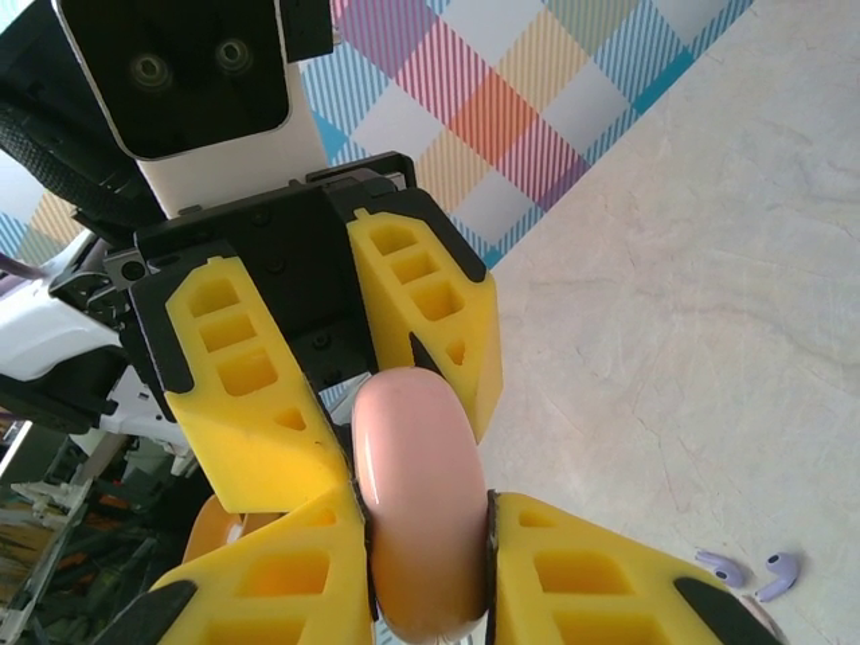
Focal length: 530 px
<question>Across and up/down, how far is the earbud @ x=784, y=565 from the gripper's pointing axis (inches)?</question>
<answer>right: 8.1 inches and down: 7.3 inches</answer>
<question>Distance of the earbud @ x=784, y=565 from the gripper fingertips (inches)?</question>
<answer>12.3 inches</answer>
